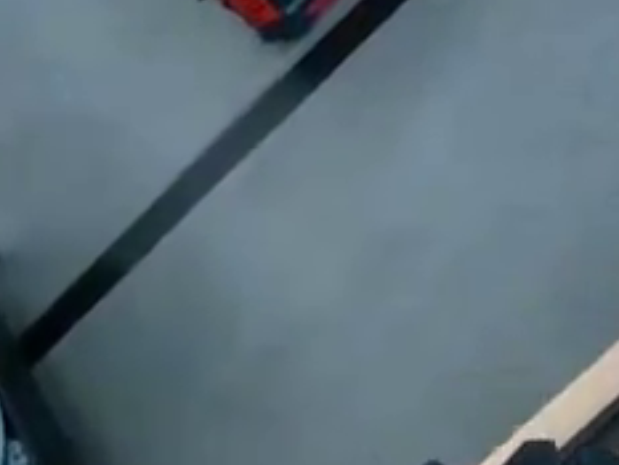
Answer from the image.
[request] 100 centimeters — is the spot at (200,91) closer than that to the camera? Answer yes or no.
[reply] no
[request] Please give distance of the spot at (418,189) from the spot at (200,91).
[reply] about 51 centimeters
[request] How far from the spot at (328,333) is the spot at (224,227)?
[reply] about 30 centimeters
[request] dist the spot at (235,221) to the spot at (253,102)?
[reply] about 23 centimeters
[request] Of the spot at (418,189) and the spot at (253,102), is the latter farther from the camera? Answer yes or no.
[reply] yes
[request] Is it the case that the spot at (328,333) lies farther from the camera than the spot at (596,352)? Answer yes or no.
[reply] yes
